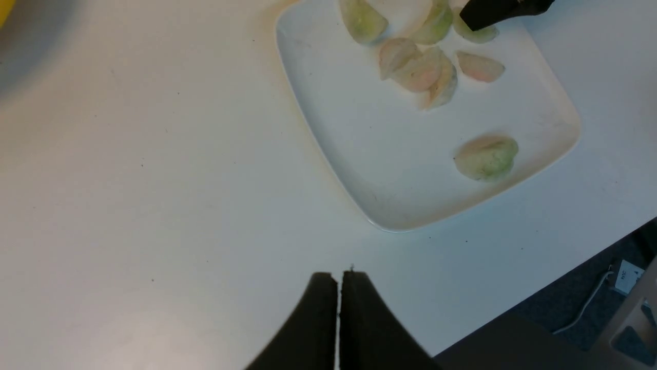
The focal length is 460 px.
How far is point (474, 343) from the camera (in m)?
0.397
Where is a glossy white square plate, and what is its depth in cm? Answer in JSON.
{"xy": [391, 143], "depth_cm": 42.0}
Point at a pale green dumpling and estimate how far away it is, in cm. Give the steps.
Pixel: (484, 162)
Edge pixels: (457, 167), (515, 156)
Span in the image = √((515 - 457)² + (167 - 156)²) = 59 px
Actual span ≈ 5.1 cm
Distance from the camera = focal length × actual span / span in the image = 460 × 5.1 / 59 = 39.8 cm
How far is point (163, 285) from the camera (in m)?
0.365
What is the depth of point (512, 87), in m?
0.451
